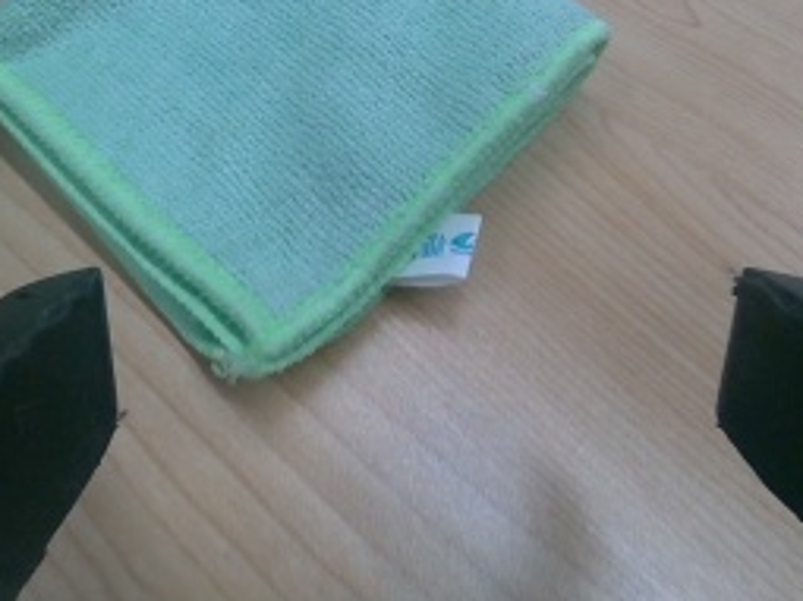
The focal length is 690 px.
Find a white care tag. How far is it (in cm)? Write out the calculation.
Position in the image: (442, 262)
Edge pixels: (419, 285), (479, 225)
Size in the image = sqrt((479 - 419)**2 + (285 - 225)**2) = 85 px
Physical size ~ 1.9 cm
Depth = focal length * physical size / size in the image = 690 * 1.9 / 85 = 15.4 cm
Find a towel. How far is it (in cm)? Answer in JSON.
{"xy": [275, 70], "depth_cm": 16.8}
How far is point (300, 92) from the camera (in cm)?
16.4
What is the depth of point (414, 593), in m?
0.128
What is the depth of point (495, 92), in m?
0.158
